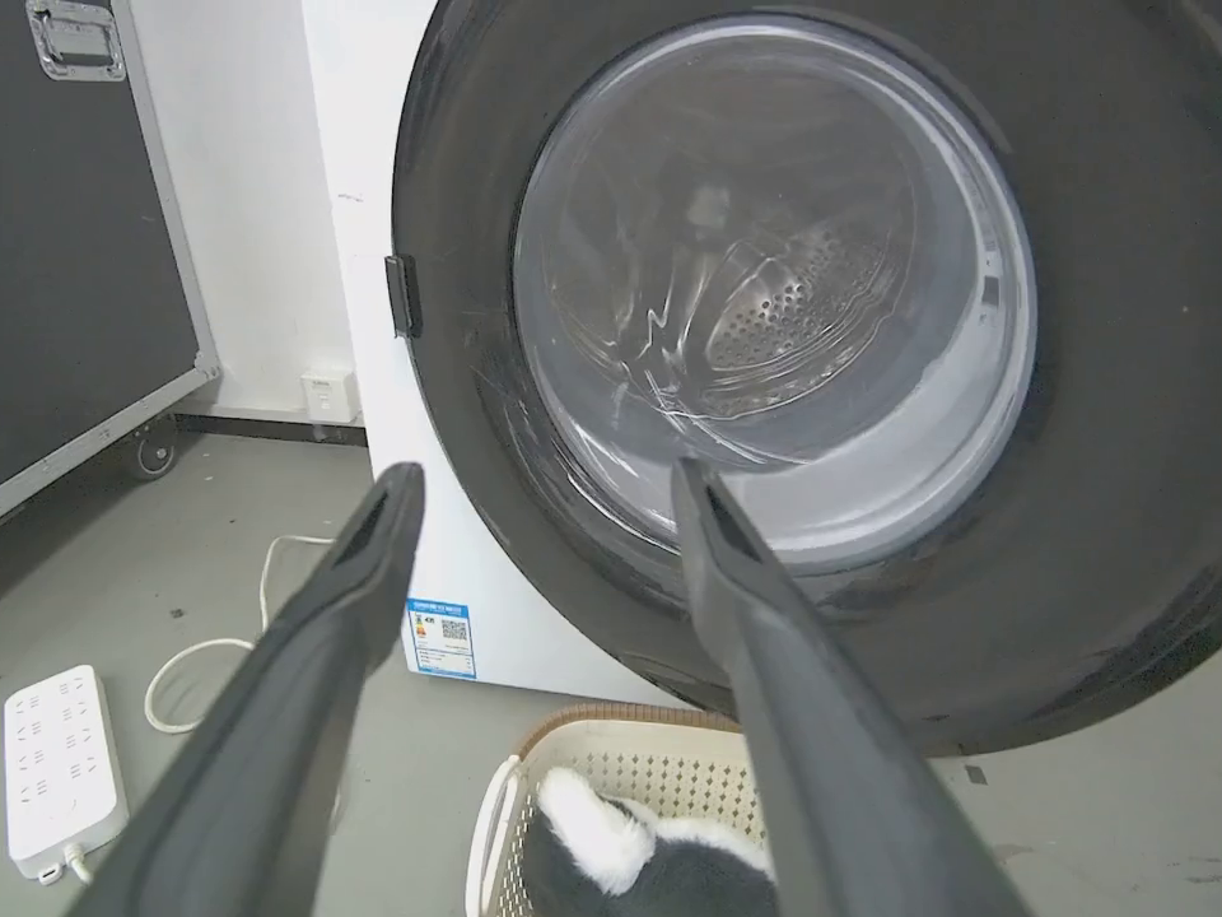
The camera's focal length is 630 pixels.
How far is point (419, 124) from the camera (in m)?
0.410
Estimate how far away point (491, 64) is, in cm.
39.9
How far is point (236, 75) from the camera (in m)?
0.983
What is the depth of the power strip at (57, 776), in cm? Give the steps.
True size ≈ 10.9 cm
Edge pixels: (5, 787), (116, 765)
Apparent size = √((116 - 5)² + (787 - 765)²) = 113 px
Distance = focal length · true size / apparent size = 630 · 10.9 / 113 = 60.8 cm
